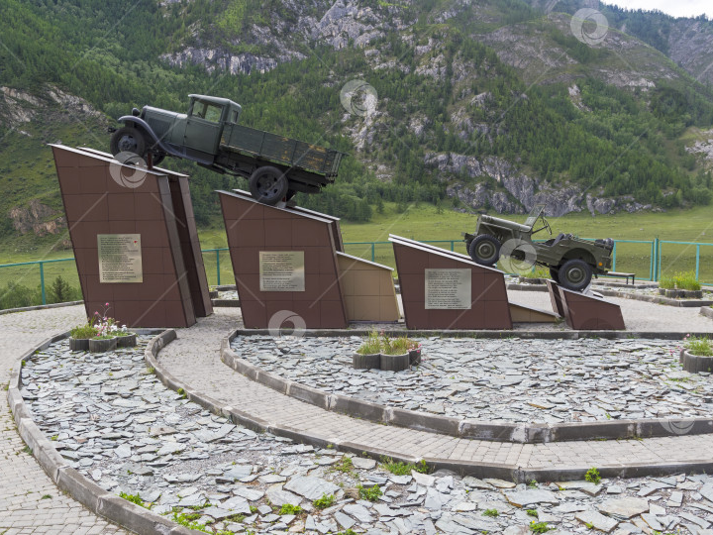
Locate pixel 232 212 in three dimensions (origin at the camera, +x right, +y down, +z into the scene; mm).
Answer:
(-3310, -1463, 16638)

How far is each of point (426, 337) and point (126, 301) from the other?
819 centimetres

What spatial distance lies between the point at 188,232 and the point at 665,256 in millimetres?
50661

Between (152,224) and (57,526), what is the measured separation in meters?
11.5

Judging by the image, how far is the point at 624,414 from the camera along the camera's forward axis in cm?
903

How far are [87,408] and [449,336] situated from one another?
8842mm

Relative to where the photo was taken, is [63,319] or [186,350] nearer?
[186,350]

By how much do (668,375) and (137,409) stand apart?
920 centimetres

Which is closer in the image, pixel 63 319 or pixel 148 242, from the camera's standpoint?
pixel 148 242

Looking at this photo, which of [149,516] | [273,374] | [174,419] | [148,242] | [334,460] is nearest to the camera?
[149,516]

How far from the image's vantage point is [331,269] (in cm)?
1655

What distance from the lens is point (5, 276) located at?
6074cm

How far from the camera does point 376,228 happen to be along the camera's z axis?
69749 mm

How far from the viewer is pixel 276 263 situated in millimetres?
16647

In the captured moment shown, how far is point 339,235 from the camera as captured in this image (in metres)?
19.9

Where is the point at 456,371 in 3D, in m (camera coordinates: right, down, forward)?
(1.87, 1.95, 11.85)

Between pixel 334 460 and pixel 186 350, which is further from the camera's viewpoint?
pixel 186 350

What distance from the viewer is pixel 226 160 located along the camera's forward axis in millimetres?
17195

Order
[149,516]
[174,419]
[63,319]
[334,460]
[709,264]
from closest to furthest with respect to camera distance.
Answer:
[149,516], [334,460], [174,419], [63,319], [709,264]

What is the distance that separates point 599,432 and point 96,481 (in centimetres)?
626

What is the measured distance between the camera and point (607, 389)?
10416 millimetres

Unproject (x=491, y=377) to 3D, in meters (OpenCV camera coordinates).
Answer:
(2.42, 1.98, 11.30)

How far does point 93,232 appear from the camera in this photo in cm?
1678
